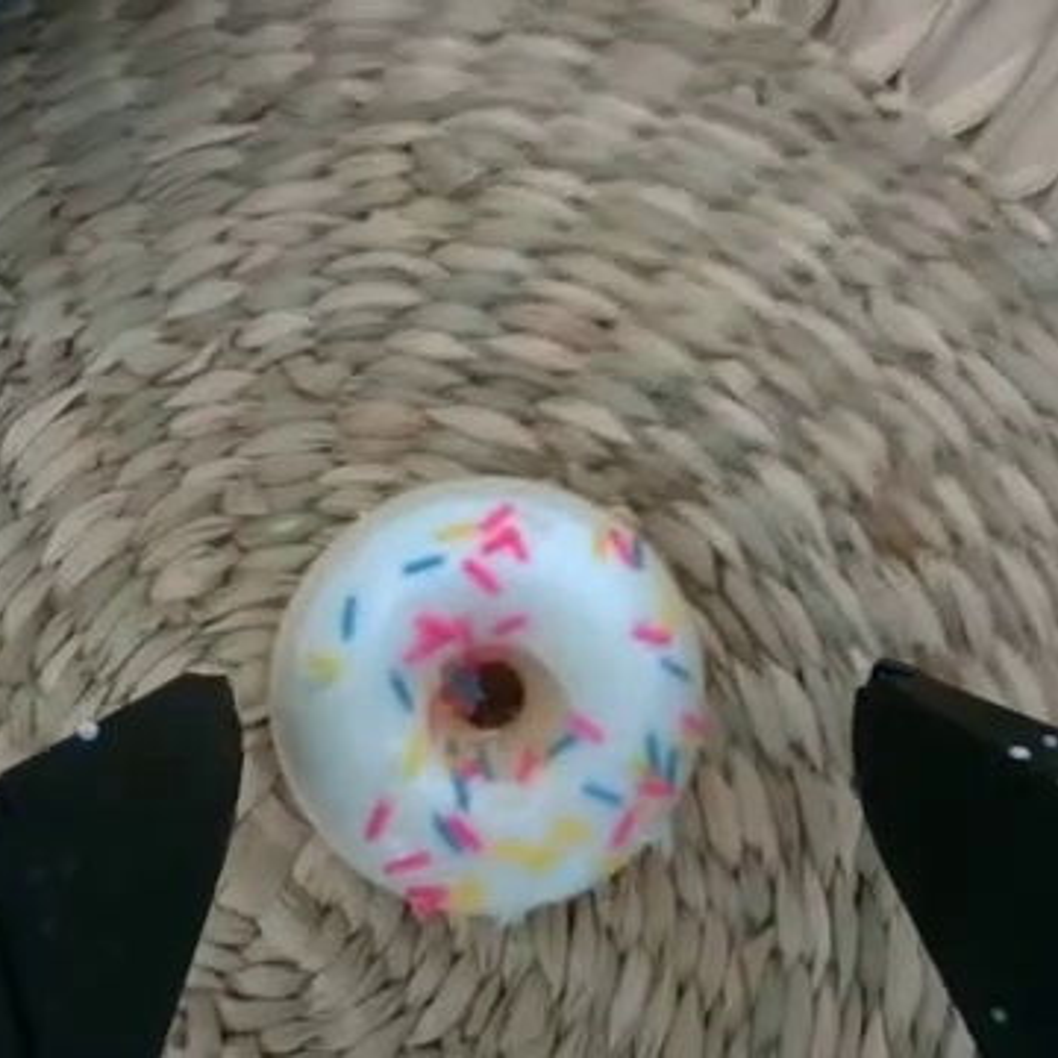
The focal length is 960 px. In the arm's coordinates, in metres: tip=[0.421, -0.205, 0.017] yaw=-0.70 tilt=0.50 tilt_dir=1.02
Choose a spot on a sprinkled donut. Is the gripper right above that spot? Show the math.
Sprinkled donut: pixel (486, 697)
Where the gripper would land: (547, 697)
Gap right in the image ≈ -0.006 m
Gap up in the image ≈ 0.000 m
Image right, in the arm's axes = (cos(yaw), sin(yaw)) = (cos(-0.70), sin(-0.70)) = (0.765, -0.644)
Image up, in the arm's axes = (-sin(yaw), cos(yaw)) = (0.644, 0.765)
Move = gap right * image right + gap up * image up = -0.006 * (0.765, -0.644) + 0.000 * (0.644, 0.765) = (-0.005, 0.004) m
Goal = tip + move = (0.421, -0.205) + (-0.005, 0.004) = (0.416, -0.201) m
Length of the move = sqrt((-0.005)^2 + 0.004^2) = 0.006 m
Lined up (within 0.02 m)? 0.006 < 0.02, so yes
